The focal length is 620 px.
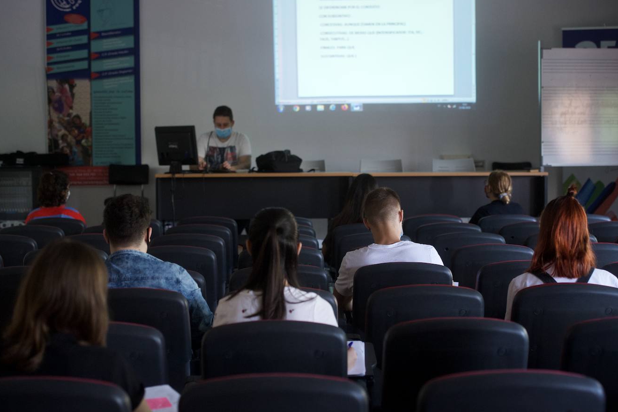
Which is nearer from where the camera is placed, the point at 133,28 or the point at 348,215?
the point at 348,215

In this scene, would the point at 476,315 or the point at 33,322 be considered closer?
the point at 33,322

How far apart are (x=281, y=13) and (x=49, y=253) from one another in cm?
672

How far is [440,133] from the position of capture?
824 centimetres

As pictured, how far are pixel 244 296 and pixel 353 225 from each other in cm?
225

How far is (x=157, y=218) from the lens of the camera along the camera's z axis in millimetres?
6679

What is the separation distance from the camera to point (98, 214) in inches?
337

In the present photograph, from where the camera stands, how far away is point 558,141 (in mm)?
7681

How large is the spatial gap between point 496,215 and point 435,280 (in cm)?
249

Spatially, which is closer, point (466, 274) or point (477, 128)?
point (466, 274)

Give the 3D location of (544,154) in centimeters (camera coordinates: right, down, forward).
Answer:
(288, -63, 766)

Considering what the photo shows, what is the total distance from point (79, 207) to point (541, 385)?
26.8 ft

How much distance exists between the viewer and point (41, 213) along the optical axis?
501 cm

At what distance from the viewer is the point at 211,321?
257 cm

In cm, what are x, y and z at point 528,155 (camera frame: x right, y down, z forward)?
(292, -67, 829)

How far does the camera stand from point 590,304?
2158 millimetres

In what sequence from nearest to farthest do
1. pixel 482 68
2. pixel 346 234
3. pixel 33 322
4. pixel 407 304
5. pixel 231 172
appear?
pixel 33 322, pixel 407 304, pixel 346 234, pixel 231 172, pixel 482 68

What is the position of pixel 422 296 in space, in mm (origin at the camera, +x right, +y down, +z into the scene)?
(389, 311, 2137)

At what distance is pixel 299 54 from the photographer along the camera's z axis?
7.66 m

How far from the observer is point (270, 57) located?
8.18m

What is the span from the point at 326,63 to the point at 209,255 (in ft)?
16.3

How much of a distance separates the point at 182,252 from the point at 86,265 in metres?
1.68

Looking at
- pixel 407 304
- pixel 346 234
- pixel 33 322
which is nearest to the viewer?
pixel 33 322
